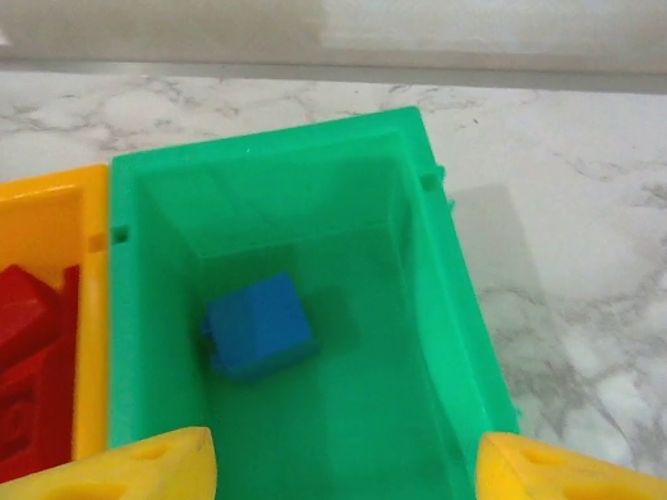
measured fingertip distance to the green bin at (348,450) - 13 centimeters.
lateral correction for the blue lego at (257,325) - Left.
end effector lateral offset to the yellow bin at (44,225) - 12 centimeters to the left.
L/R offset to the red lego at (7,319) - 15 centimeters to the left.
